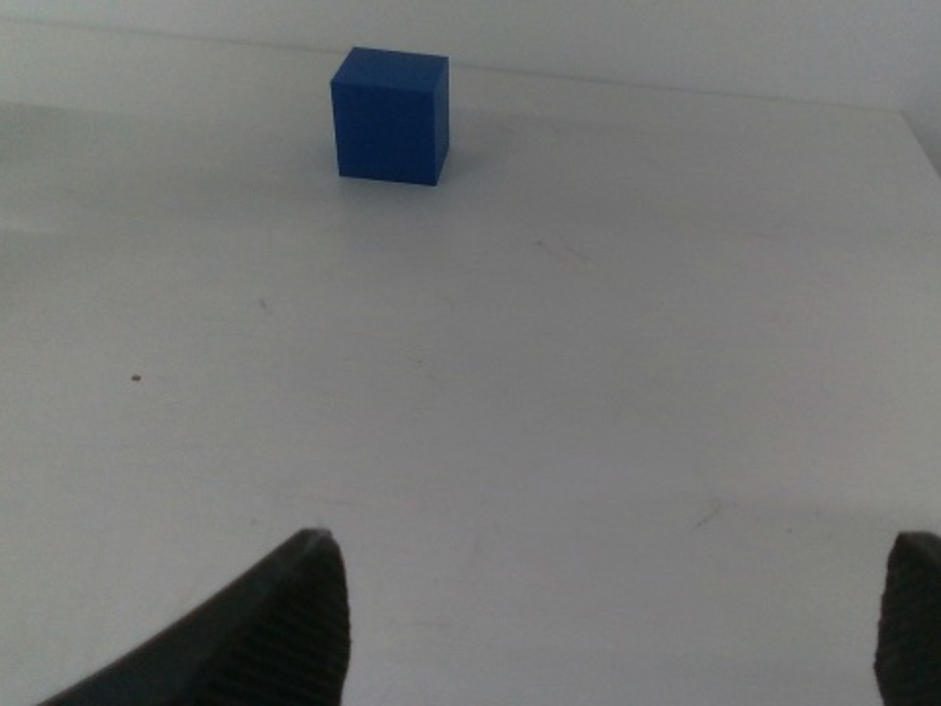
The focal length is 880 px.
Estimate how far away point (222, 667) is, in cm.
8.2
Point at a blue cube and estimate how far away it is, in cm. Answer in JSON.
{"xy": [389, 116], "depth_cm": 44.9}
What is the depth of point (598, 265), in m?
0.43
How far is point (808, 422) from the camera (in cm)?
35.3
